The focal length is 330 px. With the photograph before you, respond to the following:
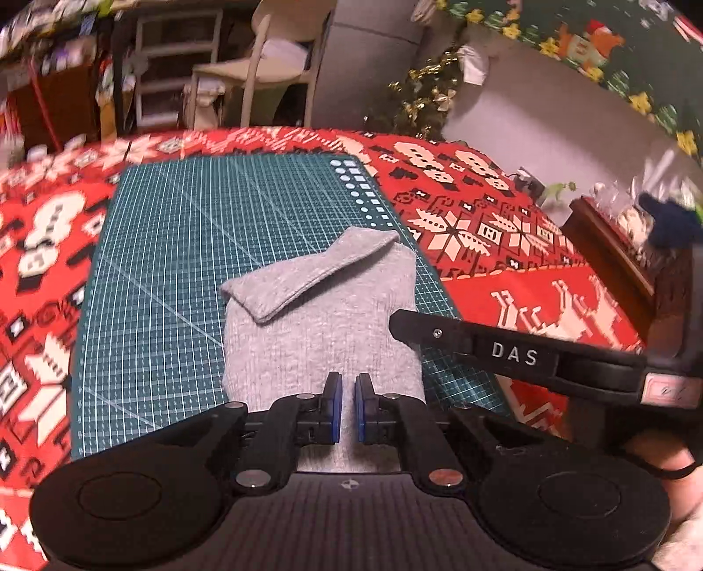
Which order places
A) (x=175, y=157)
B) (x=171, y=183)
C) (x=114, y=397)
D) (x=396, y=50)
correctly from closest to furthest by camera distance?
(x=114, y=397) < (x=171, y=183) < (x=175, y=157) < (x=396, y=50)

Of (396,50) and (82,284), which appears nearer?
(82,284)

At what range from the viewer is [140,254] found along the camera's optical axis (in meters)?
0.23

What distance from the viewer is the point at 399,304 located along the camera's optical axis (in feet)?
0.66

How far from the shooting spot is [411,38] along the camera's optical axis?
3.996 feet

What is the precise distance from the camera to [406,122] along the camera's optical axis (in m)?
1.37

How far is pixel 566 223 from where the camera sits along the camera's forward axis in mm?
704

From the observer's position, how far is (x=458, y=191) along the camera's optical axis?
1.379 feet

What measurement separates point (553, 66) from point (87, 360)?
145.5 cm

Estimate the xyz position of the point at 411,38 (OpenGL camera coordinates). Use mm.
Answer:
(309, 1356, -1221)

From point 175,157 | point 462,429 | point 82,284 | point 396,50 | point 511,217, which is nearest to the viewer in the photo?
point 462,429

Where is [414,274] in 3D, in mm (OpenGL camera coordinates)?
(44, 22, -225)

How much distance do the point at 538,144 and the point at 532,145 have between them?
0.03 meters

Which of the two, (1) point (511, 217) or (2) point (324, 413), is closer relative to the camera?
(2) point (324, 413)

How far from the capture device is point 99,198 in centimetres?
25.6

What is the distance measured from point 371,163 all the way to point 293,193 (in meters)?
0.15

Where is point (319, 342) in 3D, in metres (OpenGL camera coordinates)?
(-0.016, -0.019, -0.170)

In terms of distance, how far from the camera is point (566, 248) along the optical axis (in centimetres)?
41.1

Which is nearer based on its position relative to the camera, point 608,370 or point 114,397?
point 608,370

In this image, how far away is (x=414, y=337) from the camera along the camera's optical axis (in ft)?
0.55

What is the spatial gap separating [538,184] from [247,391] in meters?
1.29

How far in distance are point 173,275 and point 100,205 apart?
0.15 metres

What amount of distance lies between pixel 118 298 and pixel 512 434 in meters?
0.25
